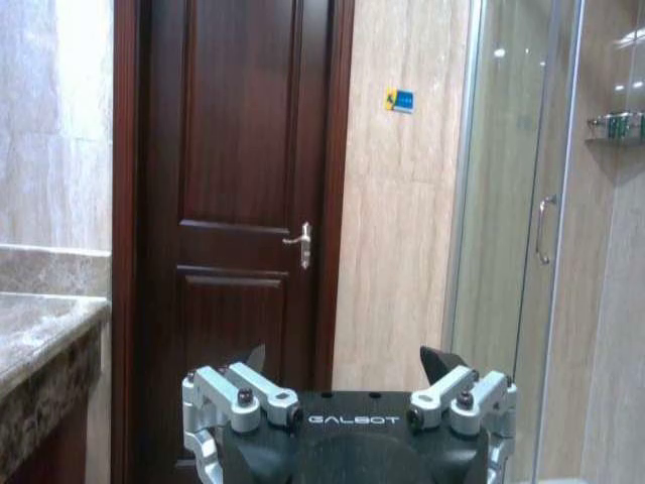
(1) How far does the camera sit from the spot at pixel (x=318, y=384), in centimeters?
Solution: I'd say 129.8 cm.
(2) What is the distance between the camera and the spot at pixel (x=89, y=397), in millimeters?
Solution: The spot at pixel (x=89, y=397) sits about 1132 mm away.
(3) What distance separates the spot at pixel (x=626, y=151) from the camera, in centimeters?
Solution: That's 155.3 cm.
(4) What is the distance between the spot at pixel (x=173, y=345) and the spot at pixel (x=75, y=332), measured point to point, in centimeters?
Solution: Best guess: 40.9 cm.
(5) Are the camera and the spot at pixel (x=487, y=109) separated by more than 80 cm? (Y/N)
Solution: Y
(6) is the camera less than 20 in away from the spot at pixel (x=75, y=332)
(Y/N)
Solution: N
